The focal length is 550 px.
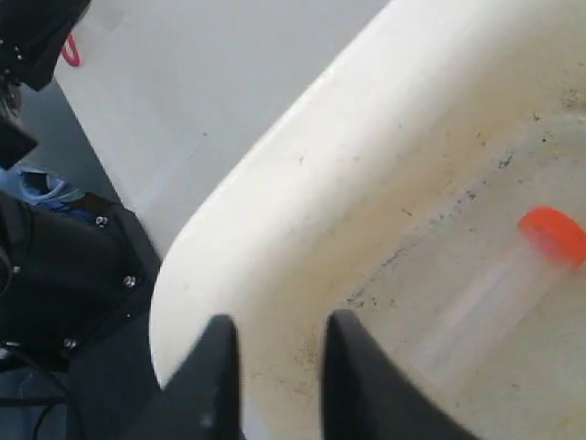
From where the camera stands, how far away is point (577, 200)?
301 mm

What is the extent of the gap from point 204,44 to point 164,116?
0.259 feet

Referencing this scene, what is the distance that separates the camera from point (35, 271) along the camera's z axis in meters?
0.341

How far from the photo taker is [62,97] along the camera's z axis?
616mm

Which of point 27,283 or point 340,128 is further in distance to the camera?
point 27,283

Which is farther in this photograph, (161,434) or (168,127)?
(168,127)

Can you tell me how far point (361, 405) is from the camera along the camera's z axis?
0.275 feet

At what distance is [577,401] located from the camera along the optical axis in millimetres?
271

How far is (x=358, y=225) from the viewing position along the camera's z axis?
1.040 ft

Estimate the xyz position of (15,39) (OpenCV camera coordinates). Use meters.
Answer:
(-0.150, -0.097, 0.295)

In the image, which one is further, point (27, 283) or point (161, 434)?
point (27, 283)

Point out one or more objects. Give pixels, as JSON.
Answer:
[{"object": "orange-capped clear plastic tube", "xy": [506, 279]}]

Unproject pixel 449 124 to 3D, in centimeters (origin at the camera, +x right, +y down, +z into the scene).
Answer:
(8.5, -5.2, 30.2)

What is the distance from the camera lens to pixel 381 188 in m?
0.306

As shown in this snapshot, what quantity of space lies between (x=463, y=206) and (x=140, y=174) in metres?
0.292

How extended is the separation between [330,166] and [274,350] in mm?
112

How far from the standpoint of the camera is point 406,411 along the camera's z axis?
3.17 inches

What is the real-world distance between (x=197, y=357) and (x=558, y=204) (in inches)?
10.49
